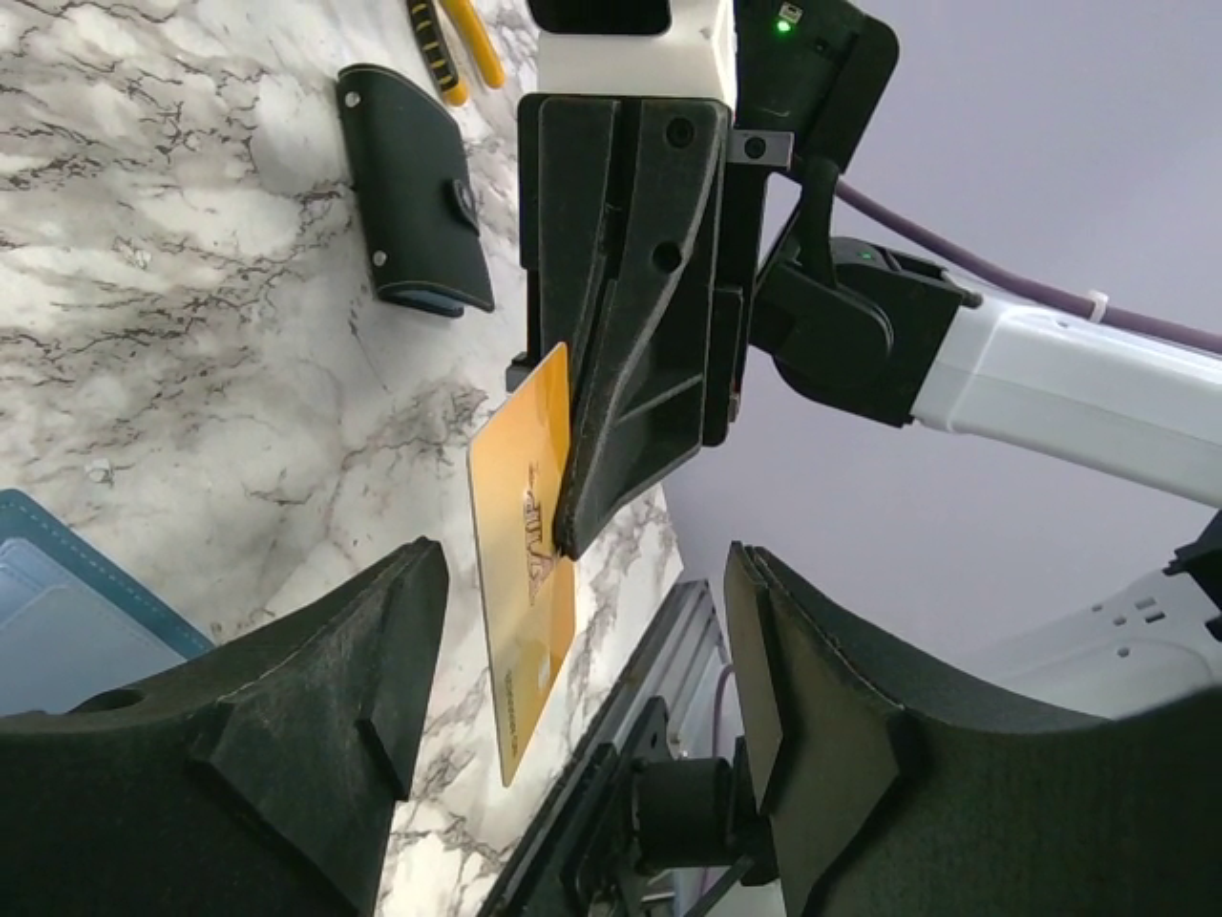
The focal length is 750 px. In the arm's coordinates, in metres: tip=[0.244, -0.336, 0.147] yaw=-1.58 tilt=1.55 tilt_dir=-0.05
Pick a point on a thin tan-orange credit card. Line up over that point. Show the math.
Thin tan-orange credit card: pixel (516, 463)
Going straight down, the gripper lands at: (520, 576)
Error right in the picture: about -0.018 m
Error up in the picture: about 0.014 m
Picture right, in the arm's axes = (cos(yaw), sin(yaw)) = (cos(-1.58), sin(-1.58)) = (-0.009, -1.000)
Picture up, in the arm's axes = (-sin(yaw), cos(yaw)) = (1.000, -0.009)
Move = error right * picture right + error up * picture up = -0.018 * (-0.009, -1.000) + 0.014 * (1.000, -0.009) = (0.014, 0.018) m
Goal = tip + move = (0.244, -0.336) + (0.014, 0.018) = (0.258, -0.318) m
Length of the move = sqrt(0.014^2 + 0.018^2) = 0.023 m
Lined up to begin with (within 0.02 m)? 0.023 >= 0.02, so no
